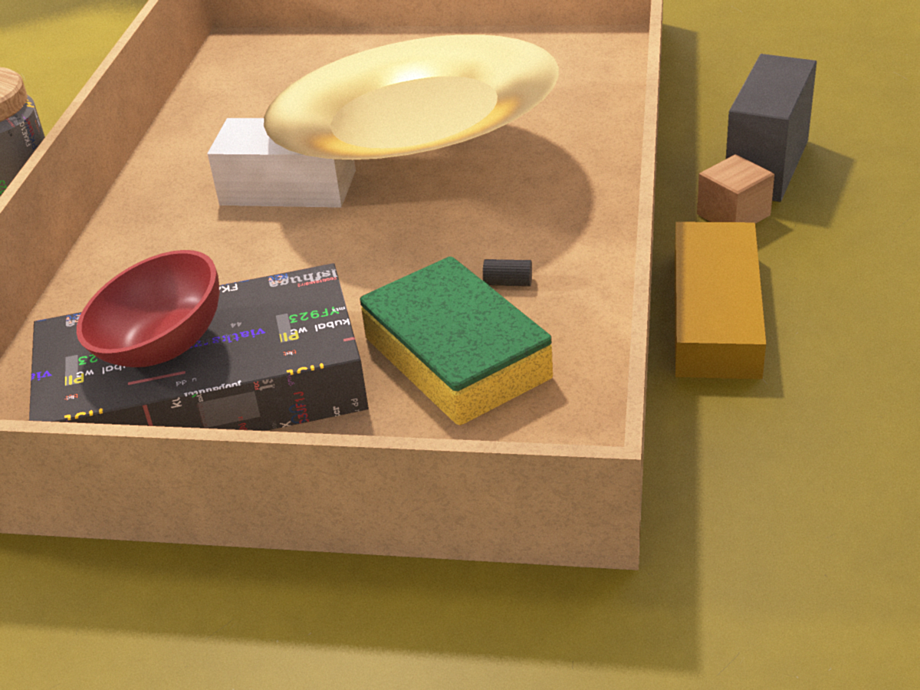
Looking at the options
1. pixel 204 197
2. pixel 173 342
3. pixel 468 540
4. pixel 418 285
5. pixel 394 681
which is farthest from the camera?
pixel 204 197

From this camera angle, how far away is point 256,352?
713mm

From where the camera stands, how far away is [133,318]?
2.405ft

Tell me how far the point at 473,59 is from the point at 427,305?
0.852 ft

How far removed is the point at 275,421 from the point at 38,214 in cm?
24.1

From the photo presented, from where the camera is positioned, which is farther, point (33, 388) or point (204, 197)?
point (204, 197)

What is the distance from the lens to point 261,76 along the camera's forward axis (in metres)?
1.05

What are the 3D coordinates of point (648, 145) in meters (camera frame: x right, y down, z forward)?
(0.115, -0.122, 0.787)

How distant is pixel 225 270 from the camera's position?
0.84 meters

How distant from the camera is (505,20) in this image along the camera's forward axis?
3.578 ft

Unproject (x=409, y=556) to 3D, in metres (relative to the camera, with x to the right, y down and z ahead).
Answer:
(-0.025, 0.106, 0.642)

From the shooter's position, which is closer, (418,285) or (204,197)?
(418,285)

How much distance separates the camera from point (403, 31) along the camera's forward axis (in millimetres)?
1099

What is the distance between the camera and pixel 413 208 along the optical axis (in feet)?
2.90

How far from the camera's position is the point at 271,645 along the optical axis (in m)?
0.60

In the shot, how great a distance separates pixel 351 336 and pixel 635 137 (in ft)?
1.06

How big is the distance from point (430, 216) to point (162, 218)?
18.9 centimetres
